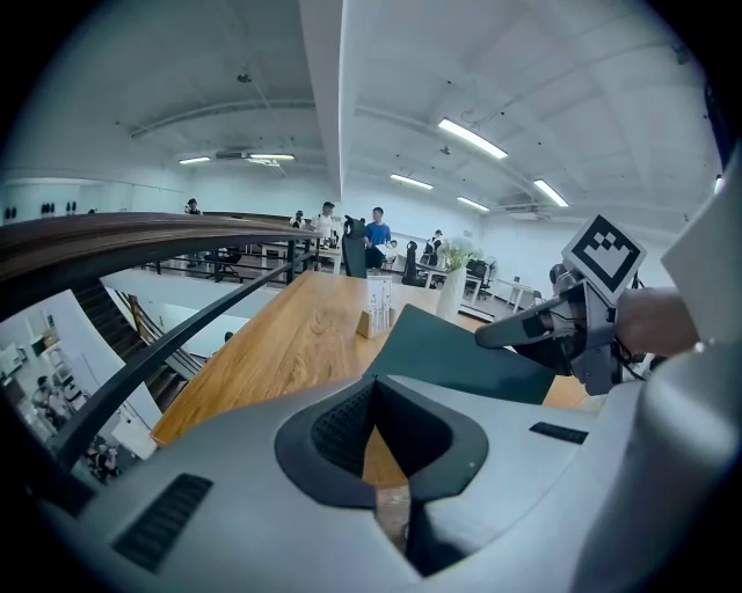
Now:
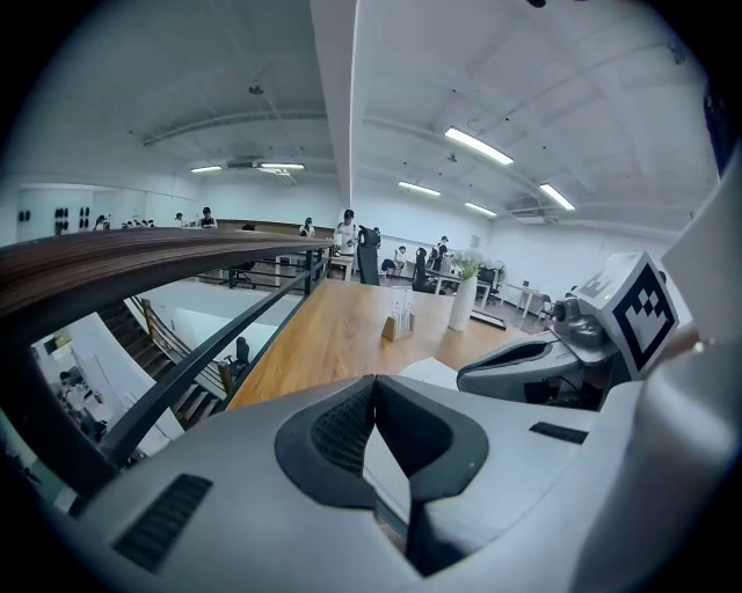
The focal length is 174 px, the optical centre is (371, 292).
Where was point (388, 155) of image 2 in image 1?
[381, 147]
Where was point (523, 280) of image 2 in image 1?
[514, 276]
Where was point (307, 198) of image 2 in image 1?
[298, 190]
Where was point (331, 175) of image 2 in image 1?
[321, 166]
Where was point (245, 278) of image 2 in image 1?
[231, 272]
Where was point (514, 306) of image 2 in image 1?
[504, 301]
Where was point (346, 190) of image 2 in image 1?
[336, 182]
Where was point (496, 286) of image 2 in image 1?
[487, 281]
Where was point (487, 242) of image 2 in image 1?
[479, 238]
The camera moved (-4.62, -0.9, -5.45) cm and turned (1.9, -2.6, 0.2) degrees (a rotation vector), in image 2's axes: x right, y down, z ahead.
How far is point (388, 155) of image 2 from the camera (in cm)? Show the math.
Same point in image 1: (381, 147)
Lens distortion: too large to triangulate
Depth ≈ 374.9 cm
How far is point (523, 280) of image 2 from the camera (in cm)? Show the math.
Same point in image 1: (514, 276)
Lens distortion: too large to triangulate
Depth ≈ 486.8 cm
